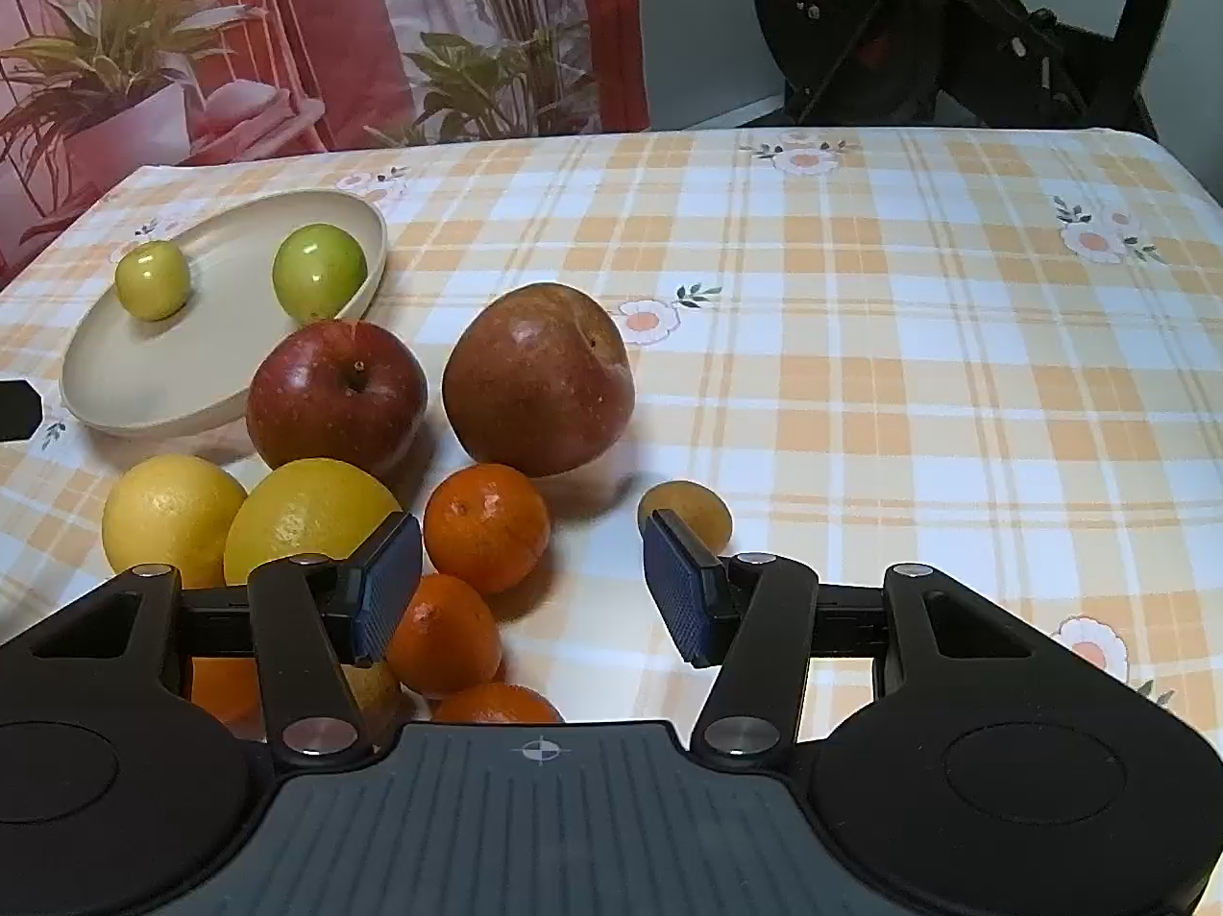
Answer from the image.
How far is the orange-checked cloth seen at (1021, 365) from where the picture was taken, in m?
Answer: About 0.235 m from the camera.
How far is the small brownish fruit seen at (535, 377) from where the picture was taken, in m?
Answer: About 0.218 m from the camera.
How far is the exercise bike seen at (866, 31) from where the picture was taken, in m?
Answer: About 1.092 m from the camera.
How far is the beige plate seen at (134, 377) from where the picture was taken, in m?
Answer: About 0.348 m from the camera.
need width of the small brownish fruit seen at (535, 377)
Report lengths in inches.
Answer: My estimate is 2.4 in.
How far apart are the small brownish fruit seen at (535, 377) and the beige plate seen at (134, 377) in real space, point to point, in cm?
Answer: I'd say 25.3 cm.
